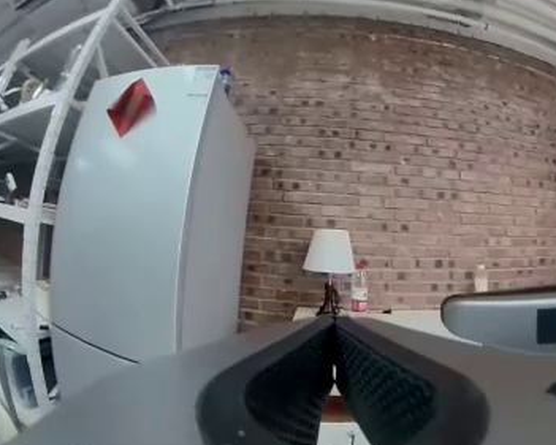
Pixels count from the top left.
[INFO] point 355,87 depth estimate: 45.8 inches
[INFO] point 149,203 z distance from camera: 24.0 inches
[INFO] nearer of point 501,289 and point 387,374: point 387,374
